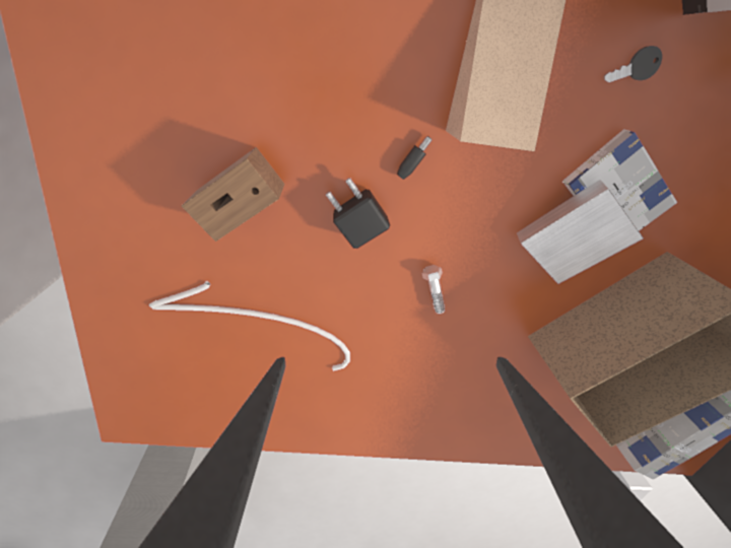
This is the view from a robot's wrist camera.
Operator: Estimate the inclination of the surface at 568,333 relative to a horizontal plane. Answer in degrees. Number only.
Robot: 90
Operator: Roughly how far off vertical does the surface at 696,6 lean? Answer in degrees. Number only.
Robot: 0
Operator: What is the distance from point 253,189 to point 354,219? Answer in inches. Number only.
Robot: 3.1
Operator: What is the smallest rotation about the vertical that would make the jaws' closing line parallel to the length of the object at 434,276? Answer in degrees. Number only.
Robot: 75
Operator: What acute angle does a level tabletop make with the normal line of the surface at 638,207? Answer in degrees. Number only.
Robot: 90
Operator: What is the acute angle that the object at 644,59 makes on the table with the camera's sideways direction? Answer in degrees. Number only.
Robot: 37
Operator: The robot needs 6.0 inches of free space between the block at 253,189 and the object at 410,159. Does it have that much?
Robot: No
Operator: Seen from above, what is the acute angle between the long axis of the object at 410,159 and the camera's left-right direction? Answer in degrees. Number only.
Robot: 55
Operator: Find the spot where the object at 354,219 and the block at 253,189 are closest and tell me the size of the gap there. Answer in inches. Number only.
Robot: 1.3
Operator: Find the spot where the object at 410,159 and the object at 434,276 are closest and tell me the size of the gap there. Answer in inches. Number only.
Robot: 3.4
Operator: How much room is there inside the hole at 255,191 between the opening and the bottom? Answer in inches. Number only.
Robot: 0.4
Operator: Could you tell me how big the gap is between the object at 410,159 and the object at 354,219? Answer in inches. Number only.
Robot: 1.0
